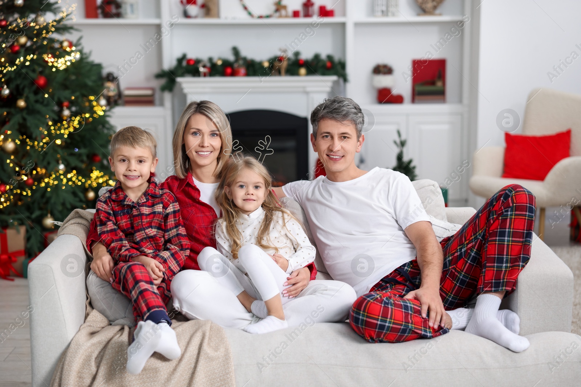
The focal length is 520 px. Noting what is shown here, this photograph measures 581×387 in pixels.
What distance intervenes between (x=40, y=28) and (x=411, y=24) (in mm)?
2912

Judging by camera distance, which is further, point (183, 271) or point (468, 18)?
point (468, 18)

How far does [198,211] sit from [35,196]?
65.7 inches

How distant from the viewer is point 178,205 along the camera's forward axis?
1783mm

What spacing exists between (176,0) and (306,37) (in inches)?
45.0

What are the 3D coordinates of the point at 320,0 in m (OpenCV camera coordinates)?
(0.26, -1.65, 4.45)

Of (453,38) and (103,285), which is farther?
(453,38)

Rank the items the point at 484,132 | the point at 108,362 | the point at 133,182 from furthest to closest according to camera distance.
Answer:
the point at 484,132 > the point at 133,182 > the point at 108,362

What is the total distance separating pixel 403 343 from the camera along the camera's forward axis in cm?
145

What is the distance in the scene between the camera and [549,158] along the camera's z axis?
3.59m

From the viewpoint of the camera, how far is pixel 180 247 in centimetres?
171

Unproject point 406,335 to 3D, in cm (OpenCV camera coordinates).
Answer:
(32, 39, 143)

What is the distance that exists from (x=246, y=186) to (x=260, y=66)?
8.99 feet

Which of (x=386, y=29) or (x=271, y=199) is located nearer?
(x=271, y=199)

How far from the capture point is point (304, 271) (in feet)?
5.58

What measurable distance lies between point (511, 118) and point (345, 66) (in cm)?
141

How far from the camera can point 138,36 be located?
4406 mm

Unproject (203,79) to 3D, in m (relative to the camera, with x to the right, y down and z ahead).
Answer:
(-0.70, -0.91, 4.16)

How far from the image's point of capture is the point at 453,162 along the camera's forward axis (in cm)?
450

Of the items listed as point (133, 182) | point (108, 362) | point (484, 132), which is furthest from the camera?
point (484, 132)

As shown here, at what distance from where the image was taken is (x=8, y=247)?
3.10 m

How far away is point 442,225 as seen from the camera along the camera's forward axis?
73.0 inches

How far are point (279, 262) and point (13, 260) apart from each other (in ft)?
7.14
